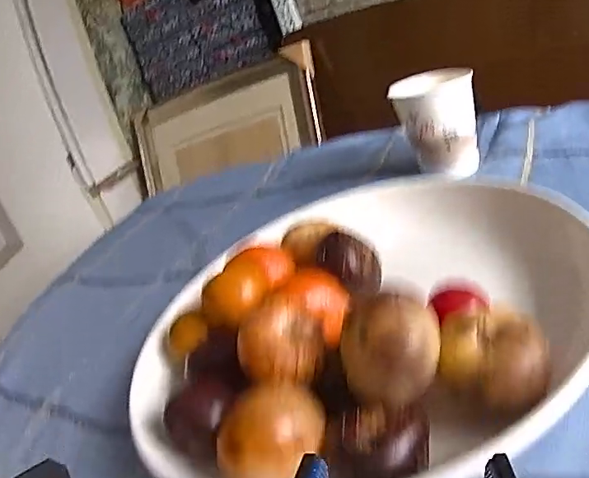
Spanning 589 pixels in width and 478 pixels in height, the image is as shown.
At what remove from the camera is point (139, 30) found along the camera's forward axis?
1.619 meters

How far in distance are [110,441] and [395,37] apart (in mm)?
1171

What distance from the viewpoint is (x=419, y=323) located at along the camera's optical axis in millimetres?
173

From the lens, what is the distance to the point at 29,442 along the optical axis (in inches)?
12.87

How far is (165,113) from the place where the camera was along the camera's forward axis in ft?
5.194

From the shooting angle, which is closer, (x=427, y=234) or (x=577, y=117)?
(x=427, y=234)

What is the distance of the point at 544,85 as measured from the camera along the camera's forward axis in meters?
1.071

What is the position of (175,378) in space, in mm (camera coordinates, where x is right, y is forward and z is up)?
(-70, 277, -76)

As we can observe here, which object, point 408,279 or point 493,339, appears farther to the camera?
point 408,279

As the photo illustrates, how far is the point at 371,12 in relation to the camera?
47.66 inches

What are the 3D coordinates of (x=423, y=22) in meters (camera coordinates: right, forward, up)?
(0.287, 1.156, 0.550)

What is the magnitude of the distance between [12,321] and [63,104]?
665 millimetres

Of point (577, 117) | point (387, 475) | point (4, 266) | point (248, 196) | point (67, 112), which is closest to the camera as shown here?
point (387, 475)

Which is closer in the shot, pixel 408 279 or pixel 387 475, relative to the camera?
pixel 387 475

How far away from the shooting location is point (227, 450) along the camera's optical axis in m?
0.178

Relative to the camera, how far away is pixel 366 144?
577 mm

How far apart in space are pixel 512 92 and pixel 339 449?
115.7 centimetres

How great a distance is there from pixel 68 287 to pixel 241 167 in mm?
279

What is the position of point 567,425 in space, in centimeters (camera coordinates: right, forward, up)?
(10.8, 17.1, -7.3)

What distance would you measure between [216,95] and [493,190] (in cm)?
129.2

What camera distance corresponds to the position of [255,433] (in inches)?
6.91

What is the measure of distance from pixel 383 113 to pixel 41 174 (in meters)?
1.013

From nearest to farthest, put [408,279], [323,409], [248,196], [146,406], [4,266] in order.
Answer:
[323,409]
[146,406]
[408,279]
[248,196]
[4,266]
